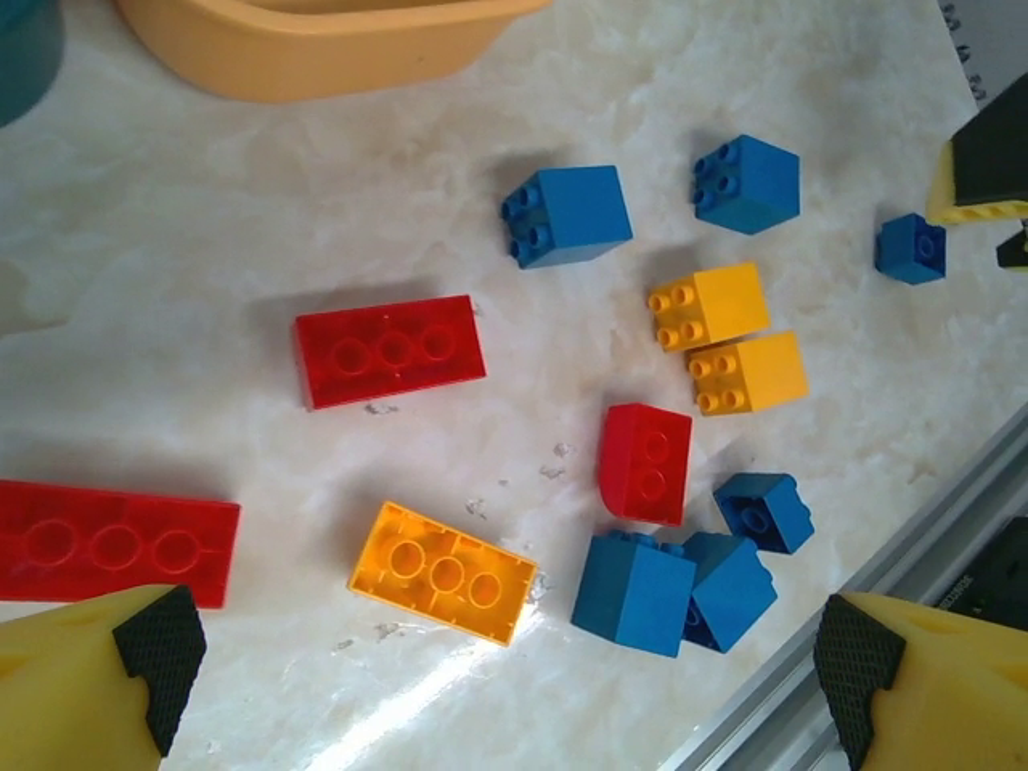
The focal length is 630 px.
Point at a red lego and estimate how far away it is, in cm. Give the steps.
Pixel: (362, 354)
Opposite edges: (300, 364), (475, 331)
Apparent size = √((475 - 300)² + (364 - 331)²) = 178 px
Actual size ≈ 6.4 cm
Distance = focal length · actual size / apparent size = 630 · 6.4 / 178 = 22.7 cm
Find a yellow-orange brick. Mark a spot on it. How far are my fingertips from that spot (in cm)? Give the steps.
Where the fingertips would meet: at (508, 621), depth ≈ 9.4 cm
Yellow-orange brick: at (747, 376), depth ≈ 27.8 cm
Ahead = object depth - fingertip depth = 27.8 - 9.4 = 18.4 cm
Right of the fingertips ≈ 10.7 cm
Down from the fingertips ≈ -4.1 cm
Straight-line distance = √(ahead² + right² + down²) = √(18.4² + 10.7² + (-4.1)²) = 21.7 cm
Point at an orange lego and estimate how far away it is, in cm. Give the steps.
Pixel: (420, 566)
Opposite edges: (367, 544), (522, 602)
Apparent size = √((522 - 367)² + (602 - 544)²) = 165 px
Actual size ≈ 6.1 cm
Distance = focal length · actual size / apparent size = 630 · 6.1 / 165 = 23.3 cm
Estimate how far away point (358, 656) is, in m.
0.23
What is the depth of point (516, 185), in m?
0.28
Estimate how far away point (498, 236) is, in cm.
26.9
